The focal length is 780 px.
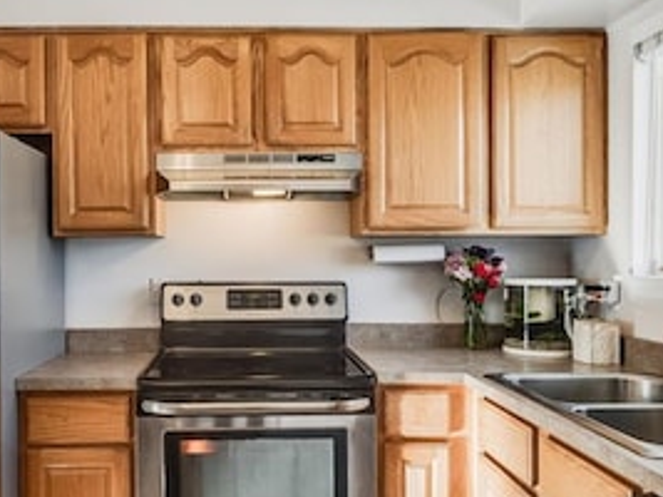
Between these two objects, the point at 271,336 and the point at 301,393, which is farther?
the point at 271,336

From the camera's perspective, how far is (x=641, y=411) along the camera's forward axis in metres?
2.16

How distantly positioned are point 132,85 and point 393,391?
142 cm

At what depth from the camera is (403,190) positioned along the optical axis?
2.94 metres

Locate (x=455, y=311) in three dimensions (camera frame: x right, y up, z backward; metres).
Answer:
(0.49, -0.26, -3.29)

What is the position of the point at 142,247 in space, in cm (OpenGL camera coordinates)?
(-77, 0, -312)

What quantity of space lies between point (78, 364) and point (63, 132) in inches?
33.1

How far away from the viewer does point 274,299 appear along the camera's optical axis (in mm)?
3092

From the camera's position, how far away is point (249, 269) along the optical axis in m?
3.16

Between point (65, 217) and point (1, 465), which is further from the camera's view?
point (65, 217)

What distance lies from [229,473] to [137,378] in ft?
1.37

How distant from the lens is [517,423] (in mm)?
2201

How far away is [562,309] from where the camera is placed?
315 cm

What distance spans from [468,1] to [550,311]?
3.98 feet

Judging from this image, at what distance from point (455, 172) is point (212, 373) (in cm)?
116

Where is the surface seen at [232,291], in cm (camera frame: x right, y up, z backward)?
(-40, -17, -306)

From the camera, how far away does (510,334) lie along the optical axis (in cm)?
315

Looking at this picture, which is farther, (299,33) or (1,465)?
(299,33)

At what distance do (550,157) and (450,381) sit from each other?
97 centimetres

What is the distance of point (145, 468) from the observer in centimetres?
242

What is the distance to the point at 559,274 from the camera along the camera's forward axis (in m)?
3.36
